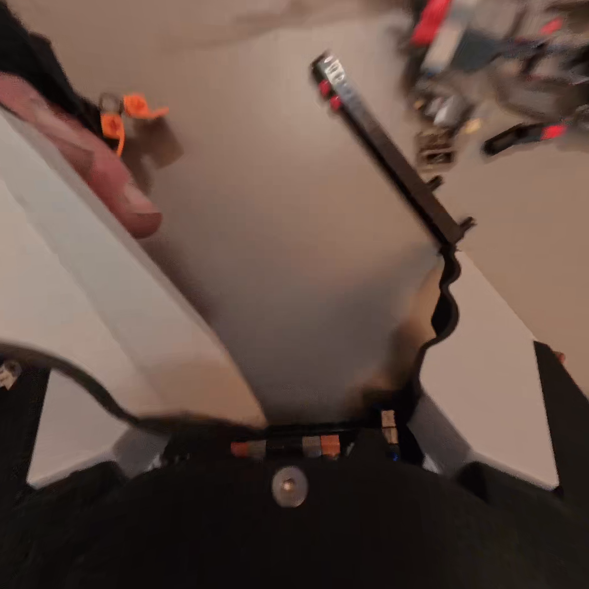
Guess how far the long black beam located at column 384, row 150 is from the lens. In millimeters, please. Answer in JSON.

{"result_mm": 134}

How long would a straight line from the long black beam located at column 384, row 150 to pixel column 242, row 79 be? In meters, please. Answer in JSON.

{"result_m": 0.073}

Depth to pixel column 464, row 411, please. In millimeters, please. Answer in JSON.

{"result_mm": 67}

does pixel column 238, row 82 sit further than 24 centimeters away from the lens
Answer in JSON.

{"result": false}

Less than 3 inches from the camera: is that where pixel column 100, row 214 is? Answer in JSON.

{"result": true}

